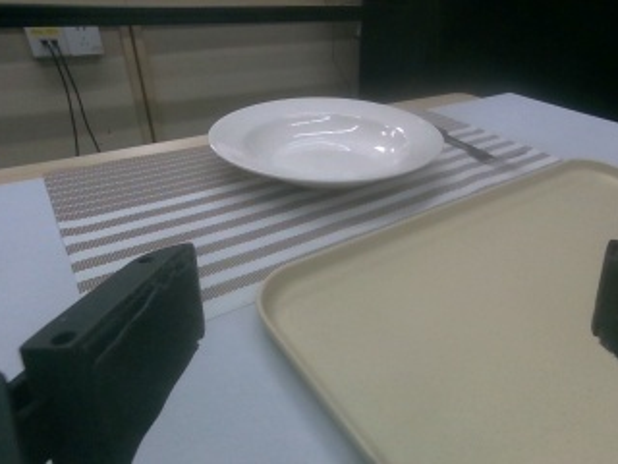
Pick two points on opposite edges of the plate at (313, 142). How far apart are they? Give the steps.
Real size ~ 20.1 cm
Opposite edges: (211, 143), (441, 143)
Apparent size = 441 - 211 = 230 px
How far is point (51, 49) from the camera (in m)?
1.137
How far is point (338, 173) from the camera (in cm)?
38.0
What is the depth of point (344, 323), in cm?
22.4
